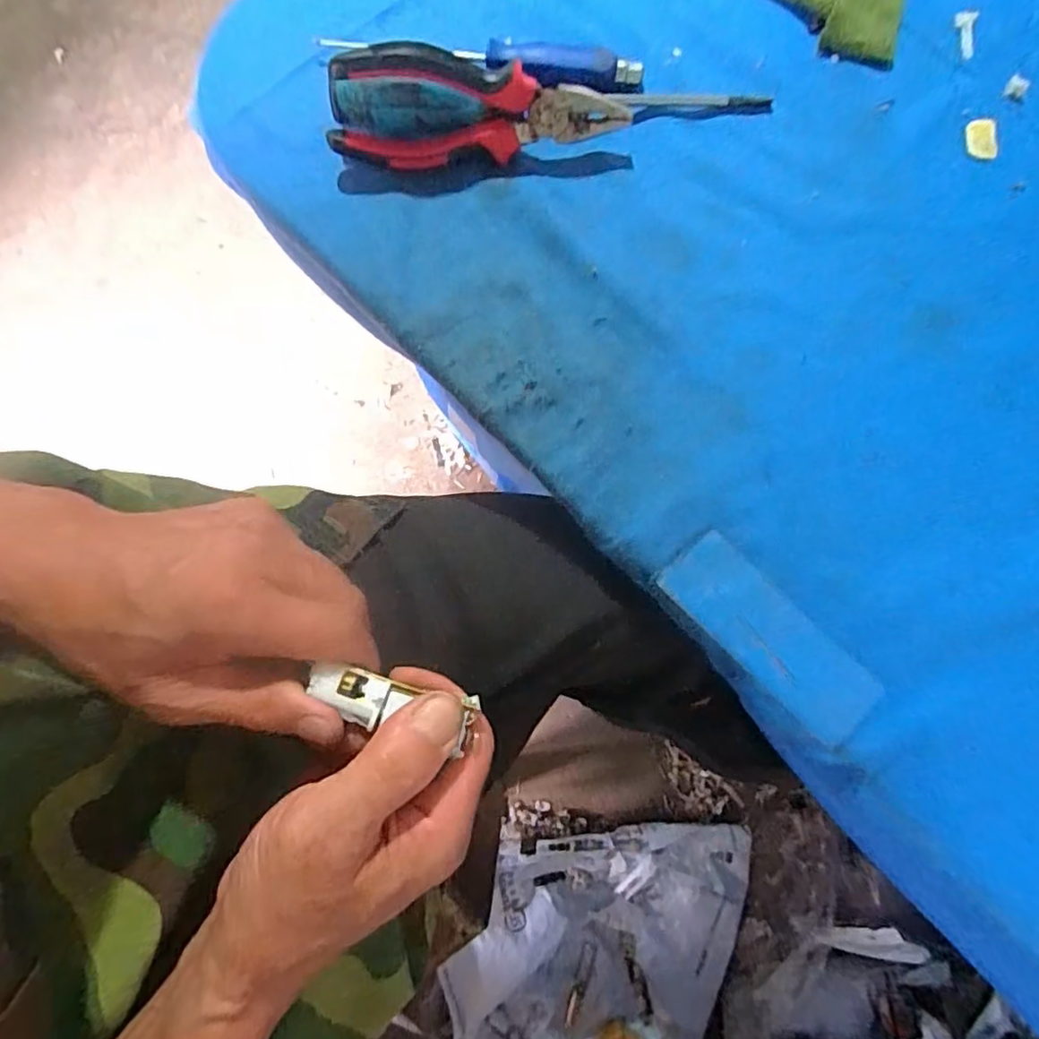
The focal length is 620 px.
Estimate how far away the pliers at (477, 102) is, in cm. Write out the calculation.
Edges: (331, 105), (628, 107)
Real span across the view ~ 16.4 cm
Span in pixels = sqrt((628 - 331)**2 + (107 - 105)**2) = 297 px
Distance = focal length * real span / span in pixels = 620 * 16.4 / 297 = 34.2 cm
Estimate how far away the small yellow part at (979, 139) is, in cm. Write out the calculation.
Edges: (982, 118), (982, 161)
Real span across the view ~ 2.5 cm
Span in pixels = 161 - 118 = 43 px
Distance = focal length * real span / span in pixels = 620 * 2.5 / 43 = 36.0 cm
